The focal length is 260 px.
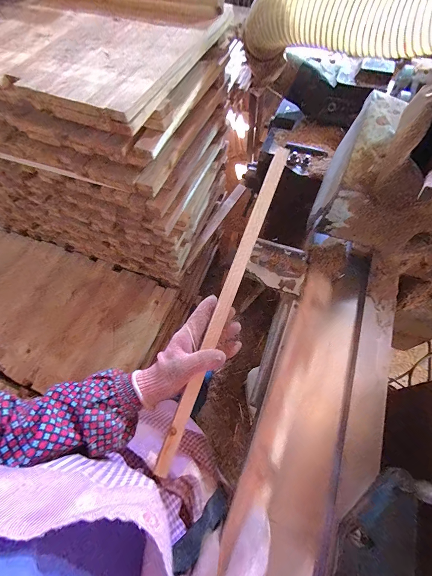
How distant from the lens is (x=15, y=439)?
0.944 feet

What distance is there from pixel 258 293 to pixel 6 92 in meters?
1.13

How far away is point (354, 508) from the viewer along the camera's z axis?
1.304 ft

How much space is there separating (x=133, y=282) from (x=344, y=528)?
37.19 inches

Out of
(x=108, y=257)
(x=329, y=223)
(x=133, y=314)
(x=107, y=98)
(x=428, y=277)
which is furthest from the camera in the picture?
(x=108, y=257)

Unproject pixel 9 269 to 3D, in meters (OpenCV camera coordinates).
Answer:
(-0.910, -0.080, 1.161)

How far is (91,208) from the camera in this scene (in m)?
0.79

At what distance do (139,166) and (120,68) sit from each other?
17.2cm

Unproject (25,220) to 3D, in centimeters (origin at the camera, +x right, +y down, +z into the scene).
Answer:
(-81.8, -29.0, 113.2)

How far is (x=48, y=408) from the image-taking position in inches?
12.59

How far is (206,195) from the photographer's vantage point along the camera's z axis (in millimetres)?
938

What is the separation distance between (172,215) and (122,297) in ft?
1.54

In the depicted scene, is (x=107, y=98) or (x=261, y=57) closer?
(x=107, y=98)

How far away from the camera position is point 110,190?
0.67 meters

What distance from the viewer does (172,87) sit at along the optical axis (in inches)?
20.47

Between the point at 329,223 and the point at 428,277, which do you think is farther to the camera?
the point at 428,277

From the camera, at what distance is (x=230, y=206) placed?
1.14m

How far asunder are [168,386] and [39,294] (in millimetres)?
976

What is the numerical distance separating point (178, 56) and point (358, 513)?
0.85 m

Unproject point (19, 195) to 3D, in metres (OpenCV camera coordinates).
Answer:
(-0.717, -0.338, 0.959)

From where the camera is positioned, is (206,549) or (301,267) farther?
(301,267)

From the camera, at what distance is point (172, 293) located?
3.449ft

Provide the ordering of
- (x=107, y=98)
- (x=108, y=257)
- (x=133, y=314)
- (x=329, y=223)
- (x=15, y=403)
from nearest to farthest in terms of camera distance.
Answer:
1. (x=15, y=403)
2. (x=107, y=98)
3. (x=329, y=223)
4. (x=133, y=314)
5. (x=108, y=257)
